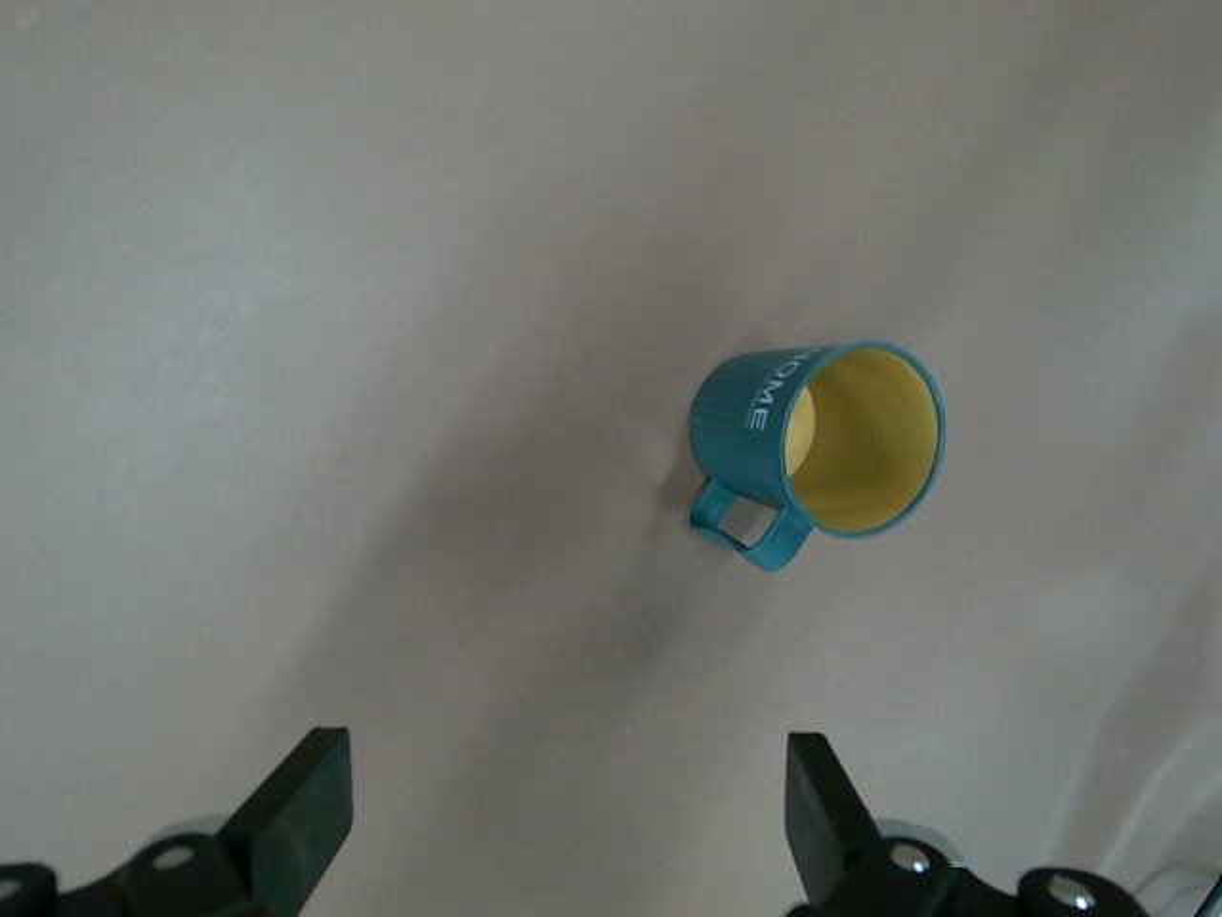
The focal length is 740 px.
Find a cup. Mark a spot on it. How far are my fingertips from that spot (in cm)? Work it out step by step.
Where the fingertips would meet: pixel (570, 746), depth ≈ 16.4 cm
Cup: pixel (825, 434), depth ≈ 38.4 cm
Ahead = object depth - fingertip depth = 38.4 - 16.4 = 22.0 cm
Right of the fingertips ≈ 11.9 cm
Down from the fingertips ≈ -7.9 cm
Distance = √(ahead² + right² + down²) = √(22.0² + 11.9² + (-7.9)²) = 26.2 cm
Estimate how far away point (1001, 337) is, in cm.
44.5
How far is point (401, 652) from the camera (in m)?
0.35
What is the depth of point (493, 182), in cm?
33.6
